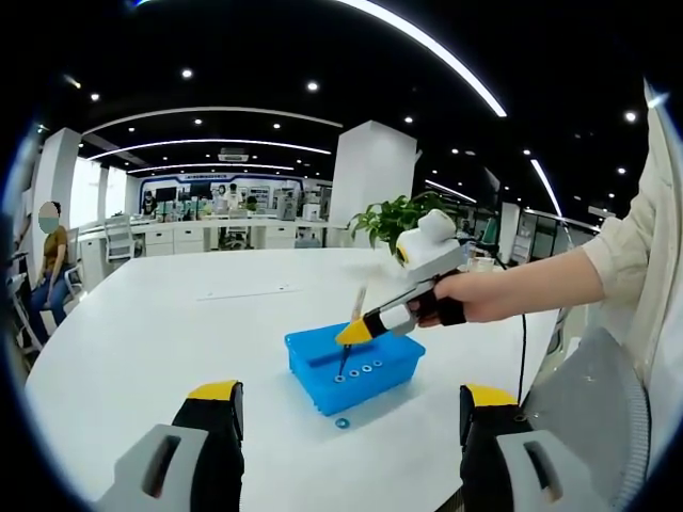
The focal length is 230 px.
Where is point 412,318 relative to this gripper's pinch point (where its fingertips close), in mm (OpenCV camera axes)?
(58, -14, 119)

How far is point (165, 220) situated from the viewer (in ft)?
11.195

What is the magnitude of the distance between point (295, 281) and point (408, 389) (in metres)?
0.487

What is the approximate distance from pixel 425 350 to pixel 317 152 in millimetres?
5108

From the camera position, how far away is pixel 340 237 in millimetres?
3267

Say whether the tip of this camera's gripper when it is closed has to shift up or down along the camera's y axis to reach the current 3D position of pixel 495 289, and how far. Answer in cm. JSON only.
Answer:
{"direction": "up", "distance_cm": 4.5}

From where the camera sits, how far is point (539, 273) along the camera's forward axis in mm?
175

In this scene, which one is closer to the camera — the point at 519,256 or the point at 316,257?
the point at 316,257

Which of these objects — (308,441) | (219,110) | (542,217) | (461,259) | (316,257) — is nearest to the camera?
(308,441)

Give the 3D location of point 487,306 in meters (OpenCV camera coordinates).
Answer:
(0.142, 0.032, 0.211)

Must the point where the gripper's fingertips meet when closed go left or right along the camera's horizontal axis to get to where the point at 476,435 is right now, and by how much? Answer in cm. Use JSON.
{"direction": "right", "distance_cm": 4.3}

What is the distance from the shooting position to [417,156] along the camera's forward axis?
11.083 feet

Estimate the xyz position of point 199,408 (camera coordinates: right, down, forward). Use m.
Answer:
(-0.065, 0.055, 0.065)

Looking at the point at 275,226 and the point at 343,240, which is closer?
the point at 275,226

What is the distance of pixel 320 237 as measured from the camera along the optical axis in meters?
3.692

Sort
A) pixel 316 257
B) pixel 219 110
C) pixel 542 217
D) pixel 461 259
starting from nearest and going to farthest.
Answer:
pixel 461 259 → pixel 316 257 → pixel 219 110 → pixel 542 217

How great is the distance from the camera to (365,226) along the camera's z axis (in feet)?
2.608

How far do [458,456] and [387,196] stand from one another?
3190mm

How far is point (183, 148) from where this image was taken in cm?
339.3

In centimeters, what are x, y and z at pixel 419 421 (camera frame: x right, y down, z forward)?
(7.9, 17.6, 22.4)

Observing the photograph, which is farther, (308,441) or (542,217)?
(542,217)

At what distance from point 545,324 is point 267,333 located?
0.775 metres

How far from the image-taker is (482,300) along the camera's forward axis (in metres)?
0.211

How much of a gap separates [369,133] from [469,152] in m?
1.959

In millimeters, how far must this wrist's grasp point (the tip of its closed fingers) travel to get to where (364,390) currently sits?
149

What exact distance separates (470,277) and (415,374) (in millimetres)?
181

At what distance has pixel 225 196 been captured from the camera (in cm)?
415.5
